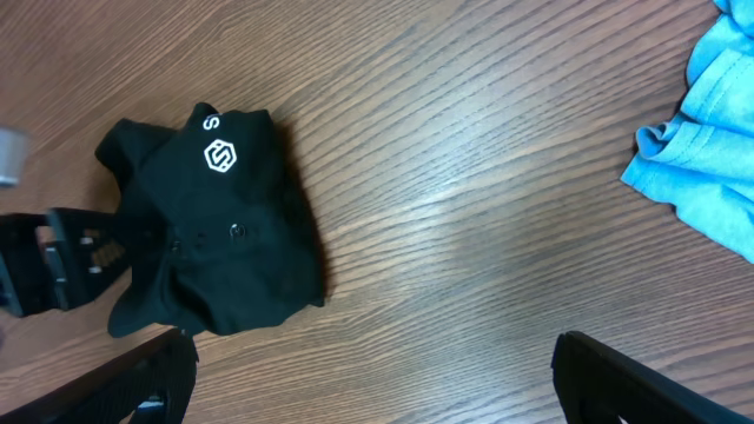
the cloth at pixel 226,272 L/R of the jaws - Left
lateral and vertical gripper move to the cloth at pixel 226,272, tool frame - Left 115 millimetres and down 96 millimetres
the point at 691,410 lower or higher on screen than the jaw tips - Lower
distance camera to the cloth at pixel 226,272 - 297 millimetres
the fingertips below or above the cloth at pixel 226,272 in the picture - Below
